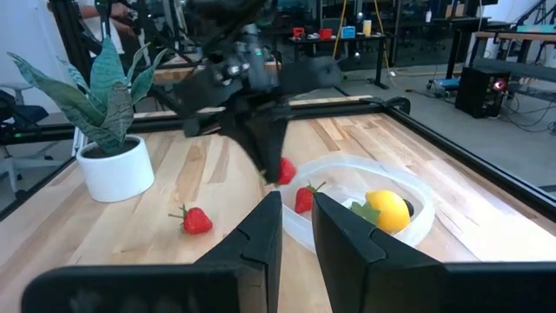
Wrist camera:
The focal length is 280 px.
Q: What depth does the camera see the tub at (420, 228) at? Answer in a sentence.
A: The camera sees the tub at (420, 228) at a depth of 29 centimeters.
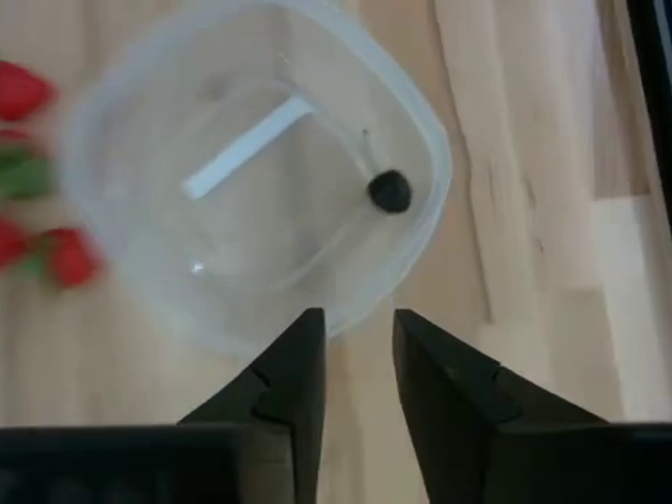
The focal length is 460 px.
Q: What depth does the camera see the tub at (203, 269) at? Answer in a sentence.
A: The camera sees the tub at (203, 269) at a depth of 25 centimeters.
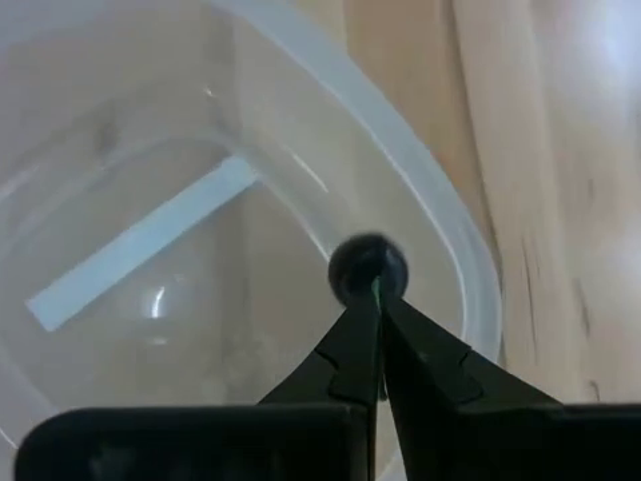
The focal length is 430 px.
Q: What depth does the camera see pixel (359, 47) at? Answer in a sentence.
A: The camera sees pixel (359, 47) at a depth of 18 centimeters.
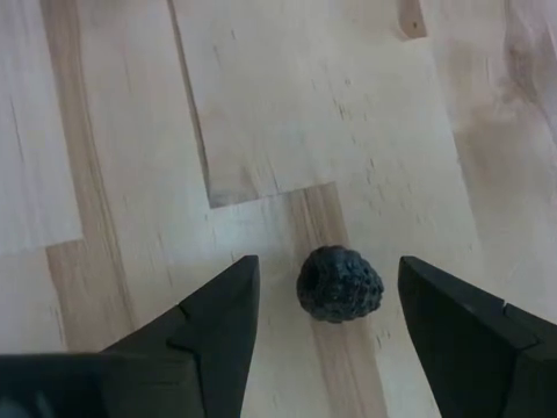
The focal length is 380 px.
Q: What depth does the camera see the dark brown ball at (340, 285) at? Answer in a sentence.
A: The camera sees the dark brown ball at (340, 285) at a depth of 11 centimeters.
